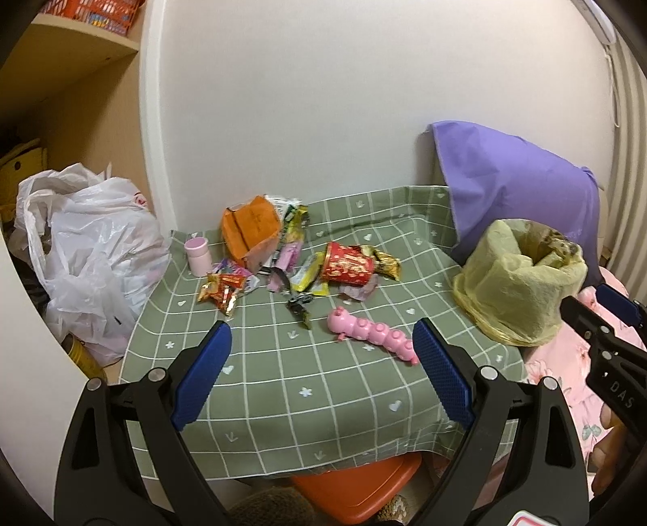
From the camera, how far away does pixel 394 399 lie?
0.259 metres

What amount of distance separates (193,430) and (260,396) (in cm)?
9.9

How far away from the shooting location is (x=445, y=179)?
1.512ft

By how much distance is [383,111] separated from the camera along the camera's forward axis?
44.1 centimetres

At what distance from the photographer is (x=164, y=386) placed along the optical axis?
62 millimetres

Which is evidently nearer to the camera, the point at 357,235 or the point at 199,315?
the point at 199,315

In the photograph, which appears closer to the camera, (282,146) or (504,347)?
(504,347)

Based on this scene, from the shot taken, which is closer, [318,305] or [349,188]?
[318,305]

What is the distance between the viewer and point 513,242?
0.365 meters

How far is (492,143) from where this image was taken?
0.424 meters

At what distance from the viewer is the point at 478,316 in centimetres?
33.5

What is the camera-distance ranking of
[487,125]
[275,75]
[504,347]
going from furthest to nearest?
1. [487,125]
2. [275,75]
3. [504,347]

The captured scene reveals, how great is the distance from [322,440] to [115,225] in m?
0.402

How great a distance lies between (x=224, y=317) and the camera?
37.1 centimetres

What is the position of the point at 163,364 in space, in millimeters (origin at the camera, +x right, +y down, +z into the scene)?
(-219, 145, 281)

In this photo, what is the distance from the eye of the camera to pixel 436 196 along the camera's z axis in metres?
0.481

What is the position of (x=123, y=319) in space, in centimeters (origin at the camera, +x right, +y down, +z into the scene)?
(-28.1, 8.2, 27.1)

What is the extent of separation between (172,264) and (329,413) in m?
0.390

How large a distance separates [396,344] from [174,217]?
51.0 centimetres

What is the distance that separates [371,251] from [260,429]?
14.77 inches

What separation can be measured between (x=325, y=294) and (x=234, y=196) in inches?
11.11

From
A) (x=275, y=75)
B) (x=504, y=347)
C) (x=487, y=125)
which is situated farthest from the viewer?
(x=487, y=125)

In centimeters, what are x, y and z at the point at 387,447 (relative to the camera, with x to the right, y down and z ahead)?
(14.7, 38.8, 39.7)
